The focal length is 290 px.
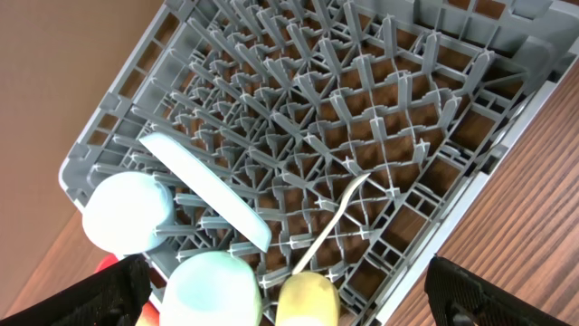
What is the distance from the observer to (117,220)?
0.364m

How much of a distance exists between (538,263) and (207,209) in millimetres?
412

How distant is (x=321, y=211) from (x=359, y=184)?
68 millimetres

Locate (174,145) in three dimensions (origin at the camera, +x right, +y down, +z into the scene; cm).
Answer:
(-10.0, -1.5, 26.1)

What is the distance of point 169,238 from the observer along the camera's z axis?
0.466m

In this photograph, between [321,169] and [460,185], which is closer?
[460,185]

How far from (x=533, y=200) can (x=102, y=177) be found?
2.027 feet

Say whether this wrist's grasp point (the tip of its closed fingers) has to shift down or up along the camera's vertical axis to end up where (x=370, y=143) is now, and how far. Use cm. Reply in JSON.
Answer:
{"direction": "up", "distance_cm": 5.9}

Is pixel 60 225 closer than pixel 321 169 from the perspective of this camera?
No

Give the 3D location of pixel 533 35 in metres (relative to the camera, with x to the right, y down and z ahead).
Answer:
(0.251, -0.129, 0.296)

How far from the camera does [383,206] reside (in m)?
0.364

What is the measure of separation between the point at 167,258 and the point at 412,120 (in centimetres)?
39.2

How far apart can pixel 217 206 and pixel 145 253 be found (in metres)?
0.233

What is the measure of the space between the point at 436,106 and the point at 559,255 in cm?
20.3

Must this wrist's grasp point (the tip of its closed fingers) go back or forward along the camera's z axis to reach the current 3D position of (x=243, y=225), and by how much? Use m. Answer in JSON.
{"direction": "forward", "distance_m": 0.166}

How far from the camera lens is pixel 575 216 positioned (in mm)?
305

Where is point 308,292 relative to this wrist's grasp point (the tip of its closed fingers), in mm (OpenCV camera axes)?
(23, 106, 221)

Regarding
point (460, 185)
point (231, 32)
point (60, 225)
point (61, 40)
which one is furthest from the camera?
point (60, 225)

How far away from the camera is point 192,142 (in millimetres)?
488

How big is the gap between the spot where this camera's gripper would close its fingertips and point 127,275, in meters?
0.047

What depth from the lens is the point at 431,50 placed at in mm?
323

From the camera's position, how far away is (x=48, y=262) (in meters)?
0.571

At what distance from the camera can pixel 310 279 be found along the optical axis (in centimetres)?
33.9

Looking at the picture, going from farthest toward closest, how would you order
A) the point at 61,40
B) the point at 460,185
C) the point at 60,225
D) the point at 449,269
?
1. the point at 60,225
2. the point at 61,40
3. the point at 460,185
4. the point at 449,269

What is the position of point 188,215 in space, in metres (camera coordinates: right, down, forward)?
(-0.153, 0.084, 0.458)

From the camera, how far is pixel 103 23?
428 mm
